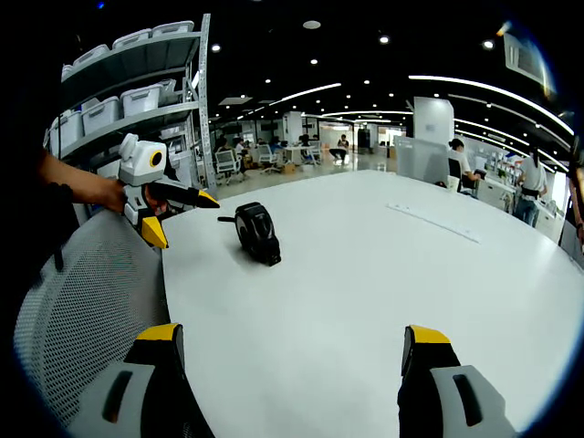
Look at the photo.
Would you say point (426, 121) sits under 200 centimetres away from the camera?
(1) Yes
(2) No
2
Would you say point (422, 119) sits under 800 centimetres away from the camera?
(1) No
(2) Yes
2
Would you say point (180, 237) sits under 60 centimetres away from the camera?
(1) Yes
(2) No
1
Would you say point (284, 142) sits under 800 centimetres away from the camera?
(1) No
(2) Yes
2
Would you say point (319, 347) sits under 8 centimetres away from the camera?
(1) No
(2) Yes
1
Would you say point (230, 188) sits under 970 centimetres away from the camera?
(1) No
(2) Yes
2
